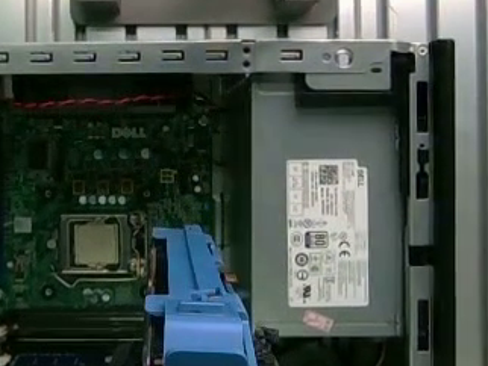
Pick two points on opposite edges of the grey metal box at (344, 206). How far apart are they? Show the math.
Real size: about 7.9 cm
Opposite edges: (252, 206), (402, 206)
Apparent size = 402 - 252 = 150 px
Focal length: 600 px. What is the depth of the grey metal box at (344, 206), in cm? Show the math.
Depth = focal length * real size / apparent size = 600 * 7.9 / 150 = 31.6 cm
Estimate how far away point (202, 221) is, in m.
0.455
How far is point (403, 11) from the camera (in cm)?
47.2
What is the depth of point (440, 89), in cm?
30.1
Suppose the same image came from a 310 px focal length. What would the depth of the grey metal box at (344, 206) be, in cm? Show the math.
Depth = focal length * real size / apparent size = 310 * 7.9 / 150 = 16.3 cm
